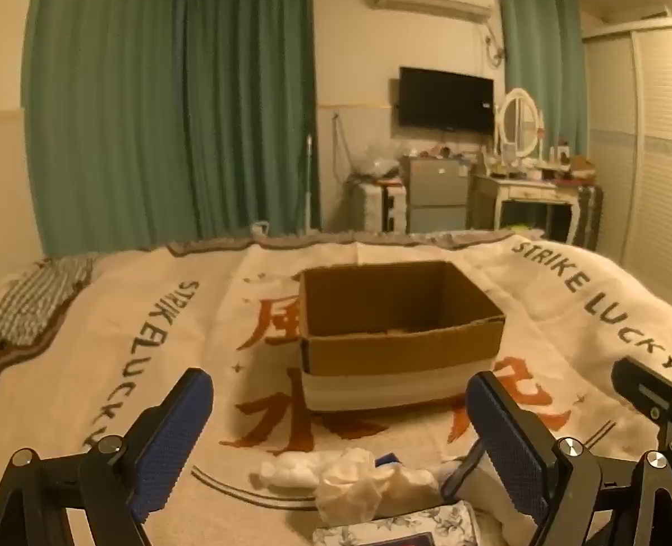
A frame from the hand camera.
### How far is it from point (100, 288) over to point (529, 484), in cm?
approx. 61 cm

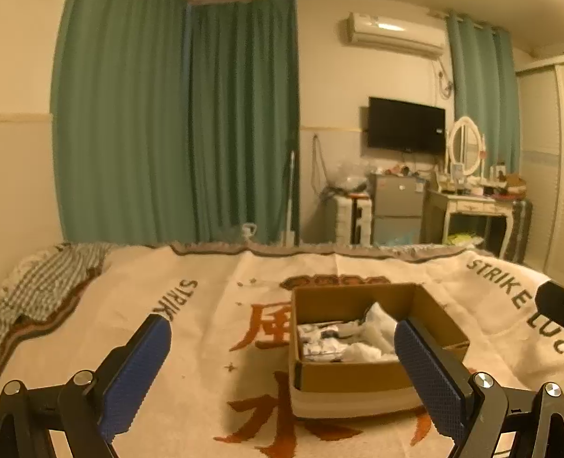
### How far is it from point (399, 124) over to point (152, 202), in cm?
approx. 190 cm

